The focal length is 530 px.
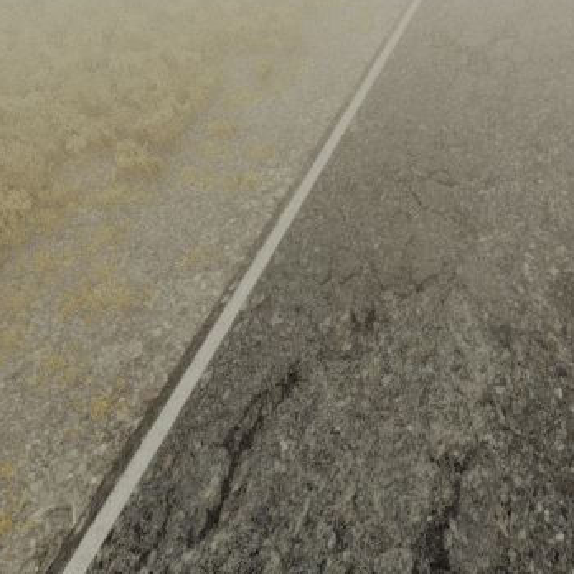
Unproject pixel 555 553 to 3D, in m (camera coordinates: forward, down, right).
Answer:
(4.27, 1.86, 1.93)

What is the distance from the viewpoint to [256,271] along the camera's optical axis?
20.4ft

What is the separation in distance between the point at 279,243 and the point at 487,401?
2847 millimetres

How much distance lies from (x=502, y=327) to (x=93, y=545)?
4.12 meters

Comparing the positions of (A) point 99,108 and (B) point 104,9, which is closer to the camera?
(A) point 99,108

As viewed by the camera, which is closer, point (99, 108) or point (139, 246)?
point (139, 246)

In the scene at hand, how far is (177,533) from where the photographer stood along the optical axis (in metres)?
4.49

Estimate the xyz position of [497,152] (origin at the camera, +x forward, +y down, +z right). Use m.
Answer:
(7.38, -1.94, 3.00)

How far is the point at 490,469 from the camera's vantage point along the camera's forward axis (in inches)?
183

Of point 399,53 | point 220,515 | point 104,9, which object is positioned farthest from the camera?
point 104,9

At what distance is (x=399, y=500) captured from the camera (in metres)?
4.53

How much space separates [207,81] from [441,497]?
24.0 ft

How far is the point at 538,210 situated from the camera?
6.58 metres

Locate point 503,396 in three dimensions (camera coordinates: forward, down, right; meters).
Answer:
(5.04, 0.93, 1.94)

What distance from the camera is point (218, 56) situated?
33.7 feet

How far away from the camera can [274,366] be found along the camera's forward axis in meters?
5.37

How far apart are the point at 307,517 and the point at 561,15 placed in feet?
36.0

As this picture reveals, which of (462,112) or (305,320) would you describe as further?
(462,112)

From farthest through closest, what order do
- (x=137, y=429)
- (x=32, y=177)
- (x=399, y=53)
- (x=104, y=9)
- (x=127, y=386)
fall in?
1. (x=104, y=9)
2. (x=399, y=53)
3. (x=32, y=177)
4. (x=127, y=386)
5. (x=137, y=429)

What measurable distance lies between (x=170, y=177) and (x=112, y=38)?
18.4 feet

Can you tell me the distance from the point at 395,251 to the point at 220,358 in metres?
2.37

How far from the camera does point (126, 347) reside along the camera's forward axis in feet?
19.1

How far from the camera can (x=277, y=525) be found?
4.48 metres
